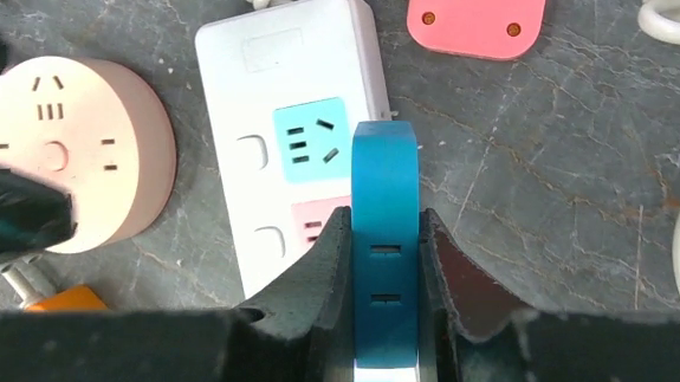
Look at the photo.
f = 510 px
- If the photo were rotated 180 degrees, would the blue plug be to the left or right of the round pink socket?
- left
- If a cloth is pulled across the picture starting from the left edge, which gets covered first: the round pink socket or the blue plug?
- the round pink socket
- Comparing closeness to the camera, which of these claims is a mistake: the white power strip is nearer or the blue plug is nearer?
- the white power strip is nearer
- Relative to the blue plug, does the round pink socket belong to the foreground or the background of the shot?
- the background
